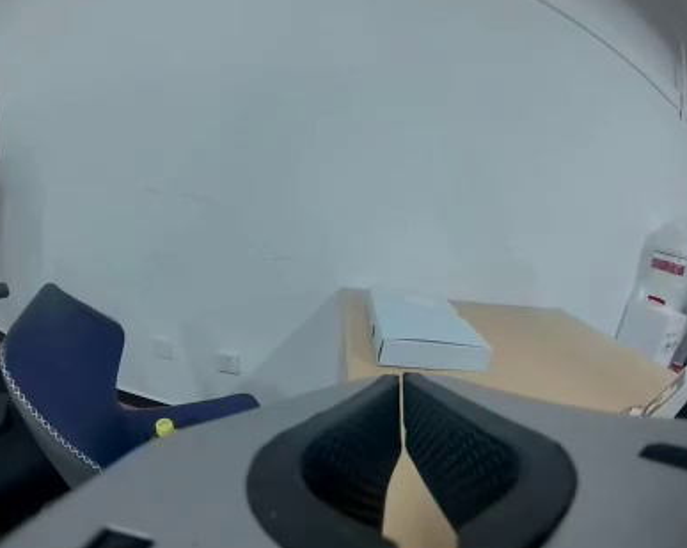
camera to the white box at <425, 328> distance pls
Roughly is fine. Around 54 centimetres
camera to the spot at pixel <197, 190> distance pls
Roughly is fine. Around 83 centimetres
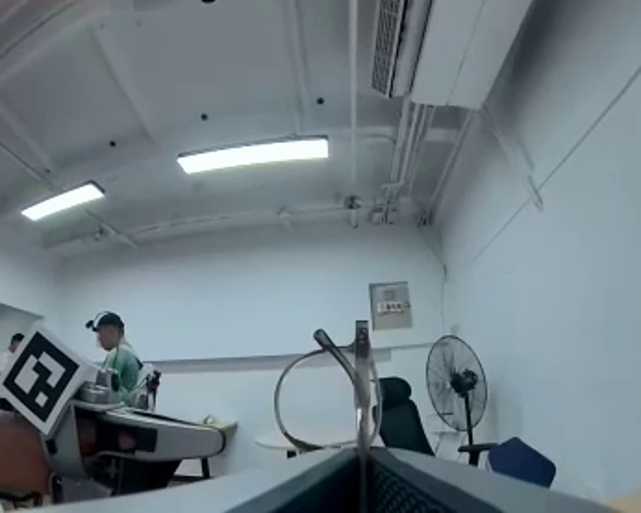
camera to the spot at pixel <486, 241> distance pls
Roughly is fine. Around 201 centimetres
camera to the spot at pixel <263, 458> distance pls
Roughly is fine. Around 243 centimetres
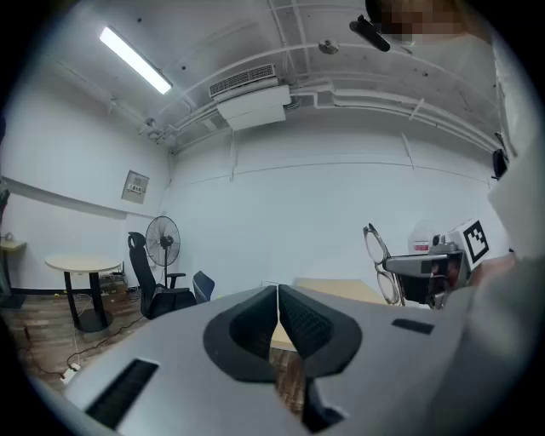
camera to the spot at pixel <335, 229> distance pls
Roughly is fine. Around 130 centimetres
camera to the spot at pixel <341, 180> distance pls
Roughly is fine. Around 137 centimetres
